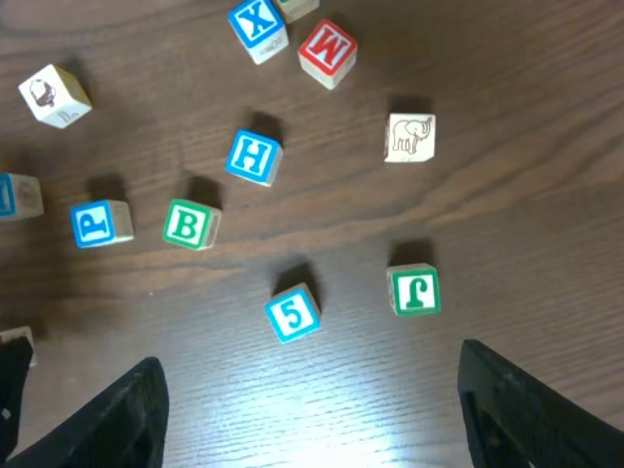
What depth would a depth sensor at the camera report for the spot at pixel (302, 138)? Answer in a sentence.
From the lens, the spot at pixel (302, 138) is about 319 mm away.

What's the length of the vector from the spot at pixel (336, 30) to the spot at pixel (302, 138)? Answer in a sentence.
The straight-line distance between the spot at pixel (336, 30) and the spot at pixel (302, 138) is 78 mm.

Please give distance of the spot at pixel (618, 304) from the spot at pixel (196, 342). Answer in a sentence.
From the spot at pixel (618, 304) to the spot at pixel (196, 342) it is 314 mm.

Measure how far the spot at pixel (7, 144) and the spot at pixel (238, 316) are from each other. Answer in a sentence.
The Euclidean distance from the spot at pixel (7, 144) to the spot at pixel (238, 316) measures 232 mm.

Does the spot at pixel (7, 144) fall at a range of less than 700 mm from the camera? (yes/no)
yes

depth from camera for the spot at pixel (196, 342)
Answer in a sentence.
The spot at pixel (196, 342) is at a depth of 326 mm.

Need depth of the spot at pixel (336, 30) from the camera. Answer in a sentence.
The depth at the spot at pixel (336, 30) is 287 mm.

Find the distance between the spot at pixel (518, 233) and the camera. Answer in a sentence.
The spot at pixel (518, 233) appears at a camera distance of 313 mm.

